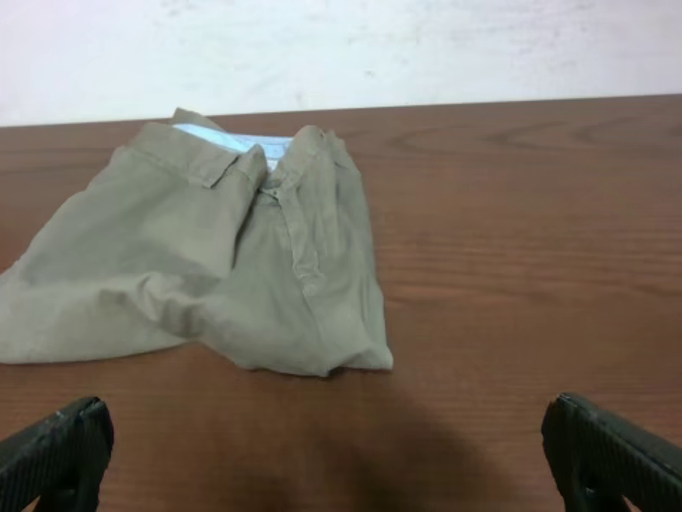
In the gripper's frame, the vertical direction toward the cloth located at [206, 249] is down.
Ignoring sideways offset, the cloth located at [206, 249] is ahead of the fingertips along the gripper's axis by 22.6 cm.
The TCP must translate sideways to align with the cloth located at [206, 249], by 8.6 cm left.
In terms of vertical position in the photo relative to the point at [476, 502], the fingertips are further up.
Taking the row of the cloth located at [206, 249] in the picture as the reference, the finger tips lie below it.
